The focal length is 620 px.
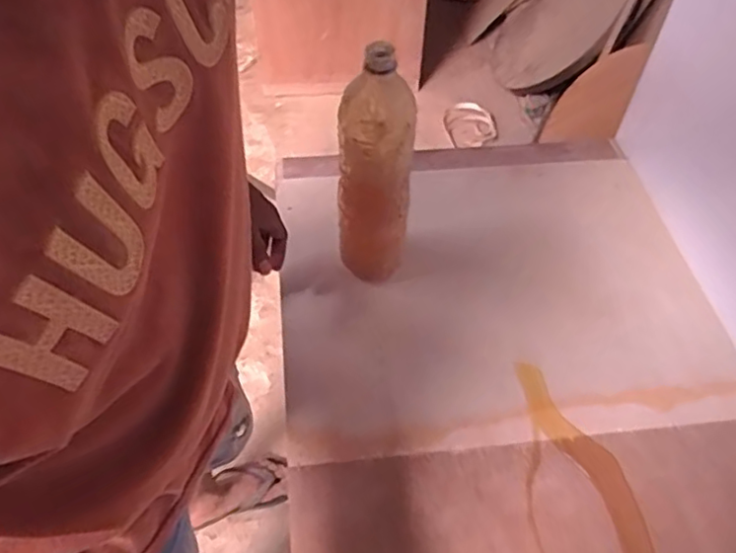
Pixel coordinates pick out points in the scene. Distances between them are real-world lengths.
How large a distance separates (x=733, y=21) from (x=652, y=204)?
252mm

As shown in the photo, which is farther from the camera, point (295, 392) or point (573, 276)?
point (573, 276)

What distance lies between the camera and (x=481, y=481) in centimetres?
65.3

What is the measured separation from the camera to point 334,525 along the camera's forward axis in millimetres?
617

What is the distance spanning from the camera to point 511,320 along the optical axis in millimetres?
788

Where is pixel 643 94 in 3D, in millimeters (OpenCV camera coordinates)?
(421, -278, 953)

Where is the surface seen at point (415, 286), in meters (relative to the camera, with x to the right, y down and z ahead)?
(0.062, 0.013, 0.810)

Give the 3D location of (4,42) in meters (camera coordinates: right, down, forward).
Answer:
(-0.110, -0.070, 0.188)

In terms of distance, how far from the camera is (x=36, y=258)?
210 millimetres

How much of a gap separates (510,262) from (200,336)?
55.7 centimetres

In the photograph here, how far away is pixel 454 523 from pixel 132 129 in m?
0.516

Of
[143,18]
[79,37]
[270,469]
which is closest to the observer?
[79,37]

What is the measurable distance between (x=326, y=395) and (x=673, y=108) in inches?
25.36

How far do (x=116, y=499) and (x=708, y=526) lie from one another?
22.30 inches

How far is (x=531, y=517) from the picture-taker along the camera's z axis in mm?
629

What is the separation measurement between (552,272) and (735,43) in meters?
0.358

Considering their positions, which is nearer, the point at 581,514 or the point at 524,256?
the point at 581,514

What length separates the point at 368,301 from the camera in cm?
78.3

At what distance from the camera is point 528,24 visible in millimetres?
2189

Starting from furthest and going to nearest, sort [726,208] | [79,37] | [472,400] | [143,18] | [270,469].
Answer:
[270,469] → [726,208] → [472,400] → [143,18] → [79,37]

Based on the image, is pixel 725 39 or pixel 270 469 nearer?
pixel 725 39

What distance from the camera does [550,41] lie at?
208.5 centimetres

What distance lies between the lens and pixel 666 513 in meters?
0.637
